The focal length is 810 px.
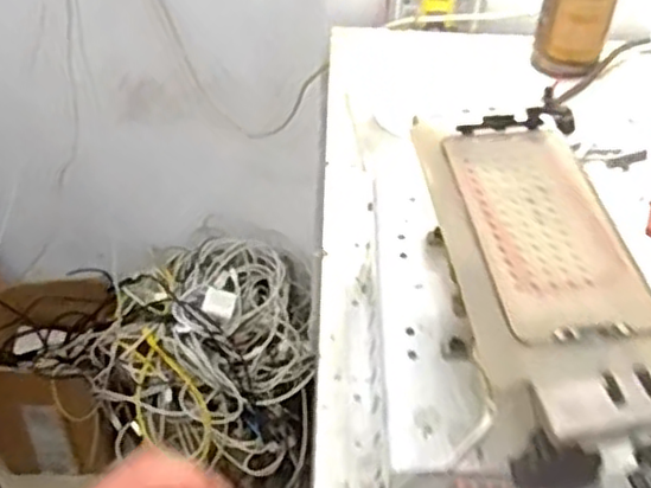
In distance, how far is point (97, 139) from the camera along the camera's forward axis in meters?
1.134

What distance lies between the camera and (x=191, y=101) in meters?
1.109

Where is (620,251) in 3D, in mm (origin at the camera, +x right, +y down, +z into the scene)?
(133, 3, 360)

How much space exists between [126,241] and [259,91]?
32.5cm

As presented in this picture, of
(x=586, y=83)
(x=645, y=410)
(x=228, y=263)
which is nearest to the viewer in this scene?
(x=645, y=410)

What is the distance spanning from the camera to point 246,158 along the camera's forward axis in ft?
3.811

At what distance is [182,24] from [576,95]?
0.532 meters

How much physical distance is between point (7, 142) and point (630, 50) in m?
0.832

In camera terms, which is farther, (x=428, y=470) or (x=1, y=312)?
(x=1, y=312)

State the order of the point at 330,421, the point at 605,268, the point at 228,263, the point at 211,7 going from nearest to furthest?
the point at 605,268 < the point at 330,421 < the point at 211,7 < the point at 228,263

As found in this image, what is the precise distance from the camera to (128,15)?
1.004m

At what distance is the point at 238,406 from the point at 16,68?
528 mm

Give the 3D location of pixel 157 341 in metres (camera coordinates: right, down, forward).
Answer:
(-0.226, 0.131, 1.100)

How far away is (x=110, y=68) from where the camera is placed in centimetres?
105.7

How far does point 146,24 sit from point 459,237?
2.492ft

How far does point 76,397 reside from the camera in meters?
1.129

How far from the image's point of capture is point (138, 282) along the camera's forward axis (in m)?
1.168

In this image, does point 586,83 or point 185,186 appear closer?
point 586,83

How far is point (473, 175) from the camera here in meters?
0.401

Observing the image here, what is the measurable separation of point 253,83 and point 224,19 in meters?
0.098

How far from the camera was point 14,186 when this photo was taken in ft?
3.895

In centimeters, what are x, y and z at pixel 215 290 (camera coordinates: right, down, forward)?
(-15.3, 6.5, 113.3)

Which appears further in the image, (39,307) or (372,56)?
(39,307)
